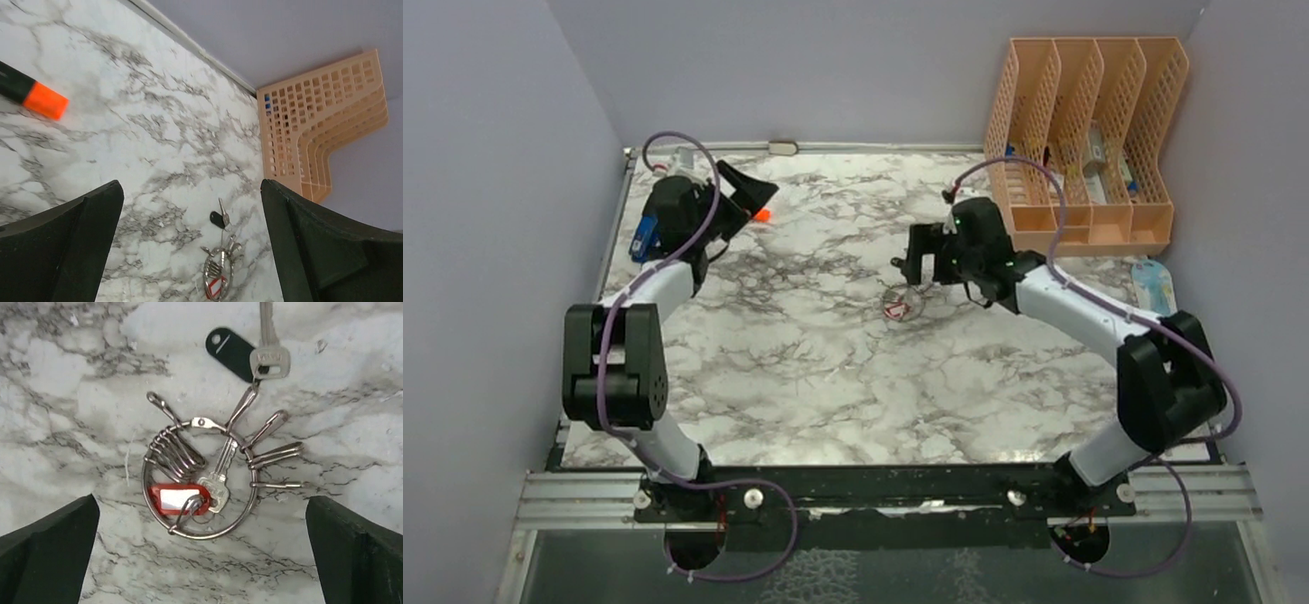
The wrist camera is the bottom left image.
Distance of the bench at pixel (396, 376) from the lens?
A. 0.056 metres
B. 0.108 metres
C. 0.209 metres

C.

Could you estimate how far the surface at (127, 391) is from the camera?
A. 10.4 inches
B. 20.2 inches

A.

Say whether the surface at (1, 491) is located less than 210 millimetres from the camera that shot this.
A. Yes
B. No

B.

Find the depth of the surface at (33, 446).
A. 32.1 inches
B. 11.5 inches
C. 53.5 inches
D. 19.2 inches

B.

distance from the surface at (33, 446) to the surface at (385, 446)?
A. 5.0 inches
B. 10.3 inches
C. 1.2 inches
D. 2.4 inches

B.

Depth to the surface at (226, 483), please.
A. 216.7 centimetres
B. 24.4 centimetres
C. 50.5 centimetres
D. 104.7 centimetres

B.

